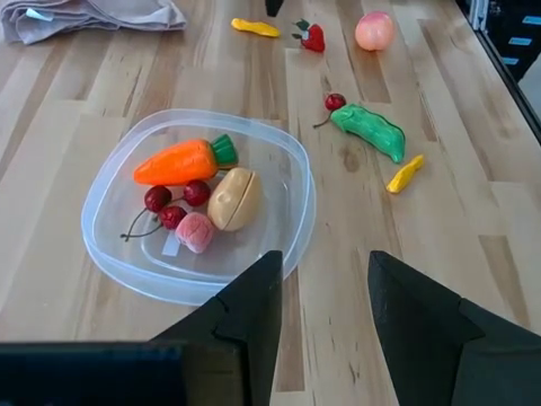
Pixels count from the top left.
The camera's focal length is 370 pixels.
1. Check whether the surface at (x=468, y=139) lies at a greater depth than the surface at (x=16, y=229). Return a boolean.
true
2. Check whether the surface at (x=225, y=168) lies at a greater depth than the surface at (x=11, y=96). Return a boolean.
false
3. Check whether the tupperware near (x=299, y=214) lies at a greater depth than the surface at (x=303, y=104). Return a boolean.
false
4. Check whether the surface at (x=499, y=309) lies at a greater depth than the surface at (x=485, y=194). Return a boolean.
false
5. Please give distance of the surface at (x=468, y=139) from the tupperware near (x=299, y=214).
about 24.9 cm
